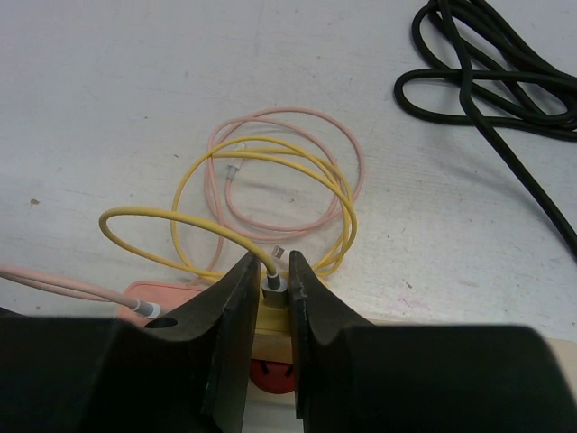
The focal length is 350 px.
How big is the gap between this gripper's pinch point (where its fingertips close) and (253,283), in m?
0.033

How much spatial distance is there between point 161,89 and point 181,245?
0.138 metres

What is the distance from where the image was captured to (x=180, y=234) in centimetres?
23.7

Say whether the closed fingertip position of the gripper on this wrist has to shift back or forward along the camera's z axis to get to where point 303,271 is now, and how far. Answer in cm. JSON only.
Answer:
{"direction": "back", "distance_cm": 3.2}

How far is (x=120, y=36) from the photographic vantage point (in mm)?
311

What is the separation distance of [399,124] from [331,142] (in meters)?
0.055

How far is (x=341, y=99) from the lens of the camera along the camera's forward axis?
0.276m

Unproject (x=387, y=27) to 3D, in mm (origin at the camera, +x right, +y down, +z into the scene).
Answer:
(86, -169, 305)

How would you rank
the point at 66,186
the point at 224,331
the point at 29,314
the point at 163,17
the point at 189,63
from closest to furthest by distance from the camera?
the point at 224,331 → the point at 29,314 → the point at 66,186 → the point at 189,63 → the point at 163,17

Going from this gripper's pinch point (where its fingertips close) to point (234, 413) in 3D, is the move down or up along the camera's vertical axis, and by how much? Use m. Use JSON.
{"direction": "down", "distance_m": 0.028}

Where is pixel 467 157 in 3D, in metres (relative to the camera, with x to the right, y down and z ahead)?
(0.129, -0.046, 0.253)

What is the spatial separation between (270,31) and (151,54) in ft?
0.345

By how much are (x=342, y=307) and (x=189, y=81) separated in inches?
10.24

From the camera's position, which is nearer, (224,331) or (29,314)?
(224,331)

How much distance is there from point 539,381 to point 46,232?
28.3 cm

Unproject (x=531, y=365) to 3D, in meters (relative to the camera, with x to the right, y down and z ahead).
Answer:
(0.023, 0.013, 0.032)

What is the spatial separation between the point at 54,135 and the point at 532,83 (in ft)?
1.210

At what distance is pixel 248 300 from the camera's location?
104mm

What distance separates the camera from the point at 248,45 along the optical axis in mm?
302

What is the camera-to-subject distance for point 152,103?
281mm

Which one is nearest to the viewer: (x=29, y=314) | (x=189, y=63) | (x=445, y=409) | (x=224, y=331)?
(x=445, y=409)

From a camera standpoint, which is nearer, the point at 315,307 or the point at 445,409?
the point at 445,409

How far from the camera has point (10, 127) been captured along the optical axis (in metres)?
0.277

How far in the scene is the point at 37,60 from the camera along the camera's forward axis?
304 millimetres

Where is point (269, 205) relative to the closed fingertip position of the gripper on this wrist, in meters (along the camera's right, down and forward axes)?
(-0.007, -0.028, 0.094)

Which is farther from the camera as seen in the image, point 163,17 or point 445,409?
point 163,17

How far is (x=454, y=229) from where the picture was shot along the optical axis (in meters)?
0.232
